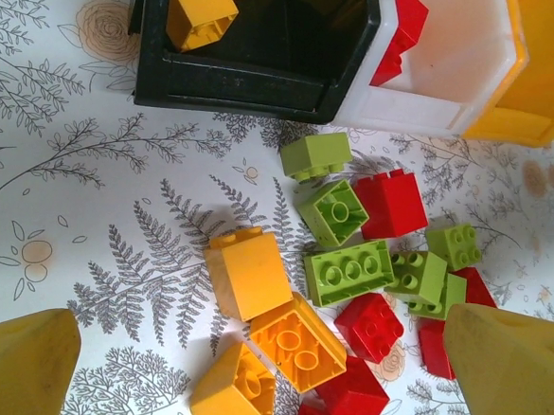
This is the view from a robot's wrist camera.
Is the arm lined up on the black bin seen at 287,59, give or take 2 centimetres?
No
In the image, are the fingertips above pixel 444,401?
Yes
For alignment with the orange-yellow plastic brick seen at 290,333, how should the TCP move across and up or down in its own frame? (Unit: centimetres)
Right 1.8 centimetres and down 9.1 centimetres
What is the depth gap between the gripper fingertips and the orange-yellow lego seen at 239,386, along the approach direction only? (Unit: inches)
About 2.2 inches
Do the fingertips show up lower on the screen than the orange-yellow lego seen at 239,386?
No
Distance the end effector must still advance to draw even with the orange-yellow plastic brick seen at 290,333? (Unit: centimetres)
About 8.0 centimetres
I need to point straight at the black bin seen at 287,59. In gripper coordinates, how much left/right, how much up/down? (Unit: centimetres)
Right 2.1 centimetres and up 4.1 centimetres
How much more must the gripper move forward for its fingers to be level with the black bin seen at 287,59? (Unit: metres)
About 0.202 metres
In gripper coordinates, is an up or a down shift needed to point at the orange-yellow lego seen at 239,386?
Down
